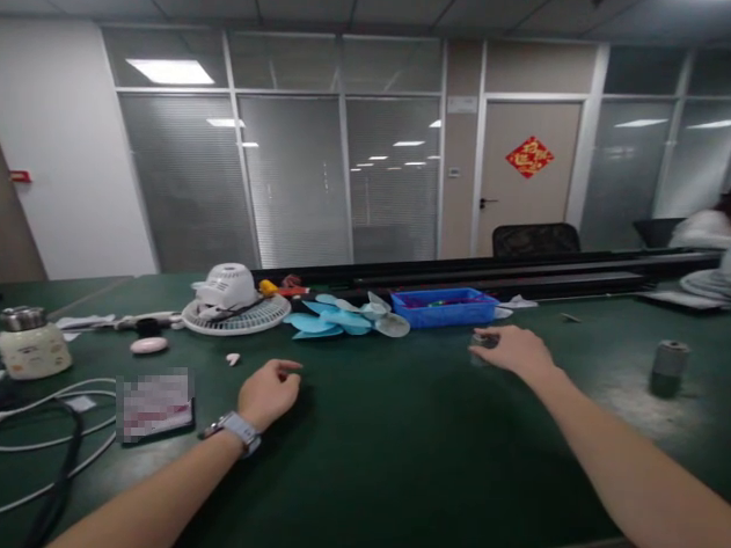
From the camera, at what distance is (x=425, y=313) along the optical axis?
2.384 feet

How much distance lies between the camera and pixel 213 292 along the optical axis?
674 millimetres

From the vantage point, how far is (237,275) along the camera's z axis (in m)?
0.708

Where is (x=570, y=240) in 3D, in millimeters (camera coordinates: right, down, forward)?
(1002, -217, 1805)

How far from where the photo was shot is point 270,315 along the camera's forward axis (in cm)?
73.0

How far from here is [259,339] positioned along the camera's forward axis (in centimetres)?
70.2

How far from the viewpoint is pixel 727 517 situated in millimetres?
251

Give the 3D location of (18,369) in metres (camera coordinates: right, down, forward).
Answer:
(-0.506, 0.187, 0.522)

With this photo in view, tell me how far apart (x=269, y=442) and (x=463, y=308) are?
1.572 ft

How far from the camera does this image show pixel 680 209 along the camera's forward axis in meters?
4.316

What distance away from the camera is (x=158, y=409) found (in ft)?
1.354

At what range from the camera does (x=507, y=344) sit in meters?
0.470

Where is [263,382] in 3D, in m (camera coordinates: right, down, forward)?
(-0.123, 0.174, 0.436)

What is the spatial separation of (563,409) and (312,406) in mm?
277
